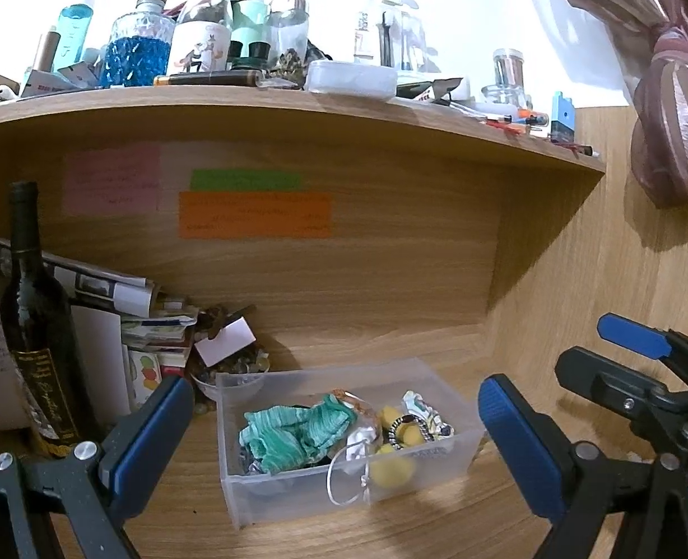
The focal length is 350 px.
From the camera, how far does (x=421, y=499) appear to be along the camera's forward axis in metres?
0.288

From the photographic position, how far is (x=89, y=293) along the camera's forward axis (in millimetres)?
274

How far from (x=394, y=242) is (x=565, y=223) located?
10.59 inches

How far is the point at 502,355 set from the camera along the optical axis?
1.872ft

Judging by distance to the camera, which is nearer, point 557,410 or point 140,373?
point 140,373

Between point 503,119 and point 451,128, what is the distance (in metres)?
0.087

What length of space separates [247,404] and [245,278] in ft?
0.561

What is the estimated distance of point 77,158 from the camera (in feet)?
1.073

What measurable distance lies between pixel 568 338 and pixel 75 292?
630 mm

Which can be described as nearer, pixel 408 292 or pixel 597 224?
pixel 597 224

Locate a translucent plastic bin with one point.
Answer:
[281,495]

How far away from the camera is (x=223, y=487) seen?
212 millimetres

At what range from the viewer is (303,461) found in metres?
0.244

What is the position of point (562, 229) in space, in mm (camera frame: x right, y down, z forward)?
(329, -75, 438)

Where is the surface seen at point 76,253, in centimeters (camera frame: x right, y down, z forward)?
(-36.1, -3.6, 36.2)

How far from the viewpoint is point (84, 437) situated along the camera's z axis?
22.3 centimetres

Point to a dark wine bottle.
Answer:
(36, 321)

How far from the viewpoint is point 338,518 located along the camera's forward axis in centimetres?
26.4

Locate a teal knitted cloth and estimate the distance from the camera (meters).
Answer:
(298, 433), 0.265 meters

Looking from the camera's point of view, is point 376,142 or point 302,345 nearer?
point 376,142

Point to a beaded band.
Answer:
(401, 431)
